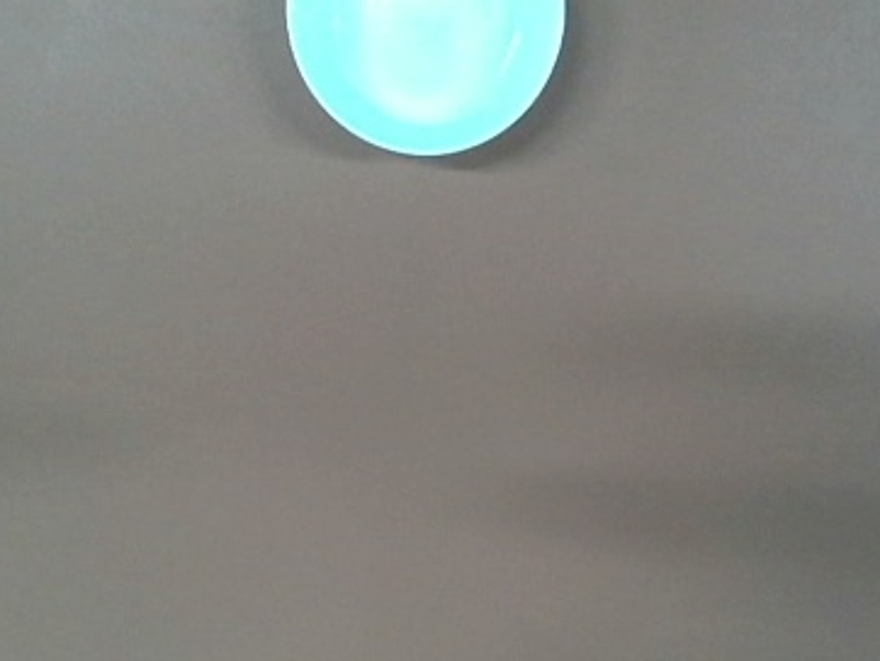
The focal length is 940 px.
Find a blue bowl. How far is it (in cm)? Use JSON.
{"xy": [426, 8], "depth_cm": 43.9}
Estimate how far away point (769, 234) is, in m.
0.464
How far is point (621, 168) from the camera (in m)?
0.459
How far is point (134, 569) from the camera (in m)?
0.522
